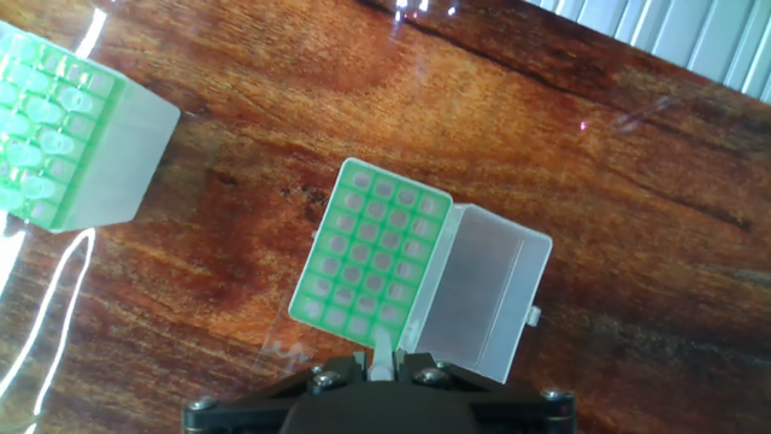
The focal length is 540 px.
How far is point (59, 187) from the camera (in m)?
0.391
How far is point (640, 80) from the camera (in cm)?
53.4
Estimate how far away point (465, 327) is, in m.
0.509
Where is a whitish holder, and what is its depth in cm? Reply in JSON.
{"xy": [121, 157], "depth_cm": 44.0}
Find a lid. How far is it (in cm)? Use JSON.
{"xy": [483, 295], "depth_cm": 50.5}
